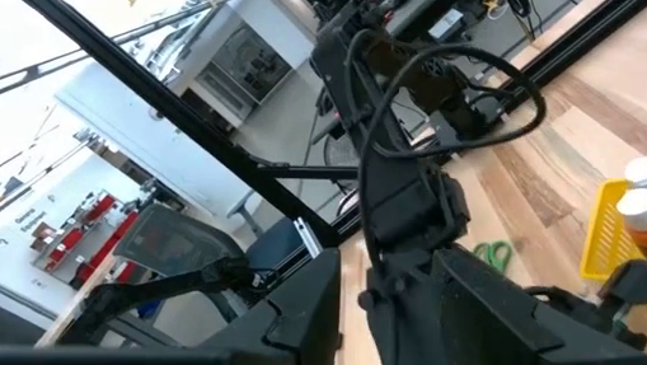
is the spot at (x=350, y=275) closer than 57 inches to the camera
(Y/N)

Y

In this picture, how far from the camera is the spot at (x=237, y=51)?

about 207.2 inches

Is the spot at (x=12, y=104) more distant from the camera than 77 inches? (Y/N)

Y

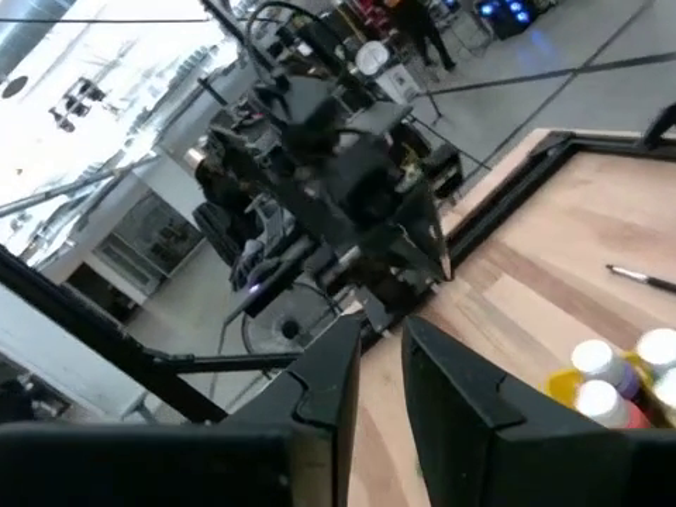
is the spot at (x=126, y=33) closer than 300 inches to the camera
(Y/N)

Y

In this picture, how far from the camera is the spot at (x=461, y=354)?

about 3.2 inches

Is the spot at (x=662, y=99) more distant from the camera than 50 inches? (Y/N)

Y

